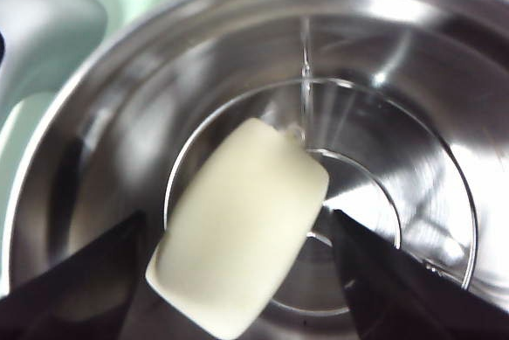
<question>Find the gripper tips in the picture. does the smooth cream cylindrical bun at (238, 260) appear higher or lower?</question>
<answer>The smooth cream cylindrical bun at (238, 260) is lower in the picture.</answer>
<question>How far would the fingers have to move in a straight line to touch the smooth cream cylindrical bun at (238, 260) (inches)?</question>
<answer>It measures 0.7 in.</answer>
